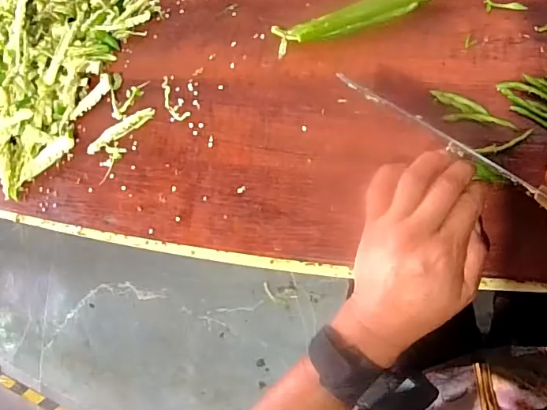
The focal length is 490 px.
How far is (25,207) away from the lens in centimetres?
49.8

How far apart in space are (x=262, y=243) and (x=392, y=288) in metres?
0.12

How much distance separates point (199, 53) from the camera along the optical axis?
45.4 cm

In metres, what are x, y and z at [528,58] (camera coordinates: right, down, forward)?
(0.205, -0.120, 0.345)

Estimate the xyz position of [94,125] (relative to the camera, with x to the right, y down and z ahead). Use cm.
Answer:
(-18.9, -7.7, 47.7)

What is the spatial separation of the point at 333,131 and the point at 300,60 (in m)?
0.07

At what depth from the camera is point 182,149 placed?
439mm

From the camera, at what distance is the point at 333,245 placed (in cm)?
37.7

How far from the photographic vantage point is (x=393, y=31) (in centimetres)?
39.1

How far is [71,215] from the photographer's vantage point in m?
0.47

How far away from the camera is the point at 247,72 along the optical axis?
43.0cm

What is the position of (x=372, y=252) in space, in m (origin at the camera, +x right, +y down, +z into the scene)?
(0.069, 0.034, 0.336)

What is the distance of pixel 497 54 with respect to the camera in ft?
1.16

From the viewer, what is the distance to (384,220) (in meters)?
0.32
